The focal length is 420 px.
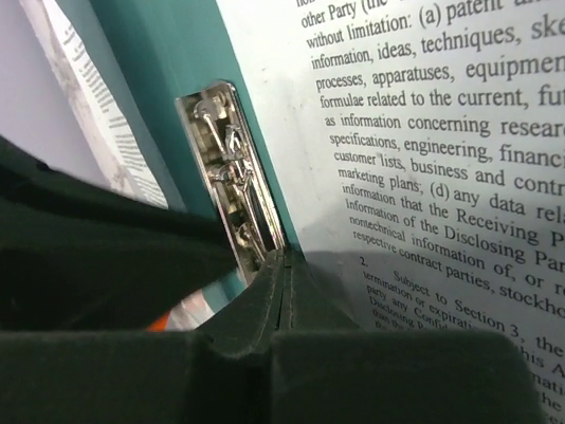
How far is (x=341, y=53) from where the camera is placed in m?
0.076

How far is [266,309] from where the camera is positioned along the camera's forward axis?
0.093m

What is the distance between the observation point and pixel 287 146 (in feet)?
0.340

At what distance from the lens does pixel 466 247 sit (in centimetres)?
7.1

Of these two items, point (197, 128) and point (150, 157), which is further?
point (150, 157)

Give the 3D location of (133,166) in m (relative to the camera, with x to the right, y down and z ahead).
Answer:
(-0.088, -0.027, 0.252)

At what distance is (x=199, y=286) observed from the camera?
7.14 inches

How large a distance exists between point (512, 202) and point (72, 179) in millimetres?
163

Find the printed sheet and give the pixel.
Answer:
(473, 110)

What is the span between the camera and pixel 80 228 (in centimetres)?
15.4

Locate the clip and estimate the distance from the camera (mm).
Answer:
(230, 184), 147 mm

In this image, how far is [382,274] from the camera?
94 mm

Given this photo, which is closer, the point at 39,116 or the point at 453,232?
the point at 453,232

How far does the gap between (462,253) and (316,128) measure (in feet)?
0.131

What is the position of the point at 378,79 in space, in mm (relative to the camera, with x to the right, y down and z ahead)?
(17, -23, 71)

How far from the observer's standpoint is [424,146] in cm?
6.9

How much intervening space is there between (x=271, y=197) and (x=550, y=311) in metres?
0.085

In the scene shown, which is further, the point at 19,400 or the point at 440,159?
the point at 440,159

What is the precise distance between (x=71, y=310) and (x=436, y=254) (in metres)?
0.141
